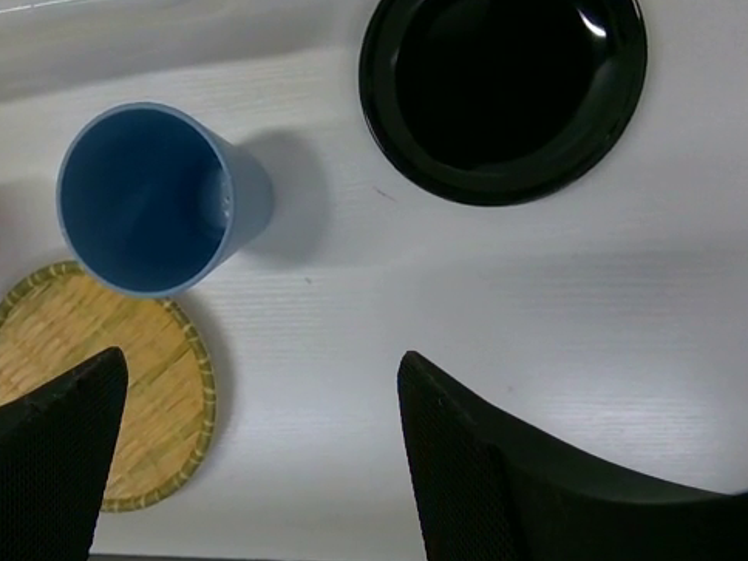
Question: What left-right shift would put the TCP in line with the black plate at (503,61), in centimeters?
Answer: Right: 12.7 centimeters

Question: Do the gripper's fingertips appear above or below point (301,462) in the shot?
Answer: Above

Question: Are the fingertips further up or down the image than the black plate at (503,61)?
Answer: Down

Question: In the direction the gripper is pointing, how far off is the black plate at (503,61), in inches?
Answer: 9.2 inches

